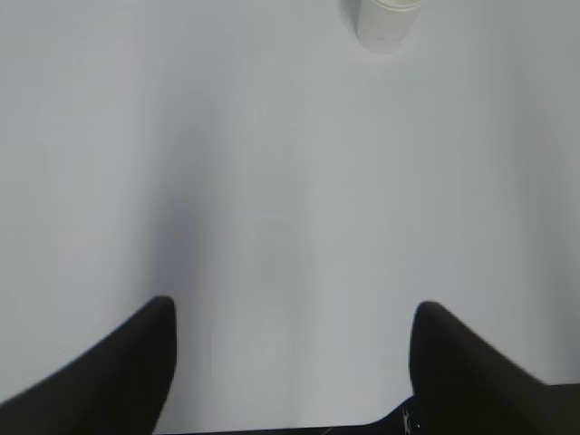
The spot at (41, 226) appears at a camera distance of 0.429 meters.
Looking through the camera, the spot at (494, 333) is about 0.415 meters away.
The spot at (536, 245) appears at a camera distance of 0.443 meters.
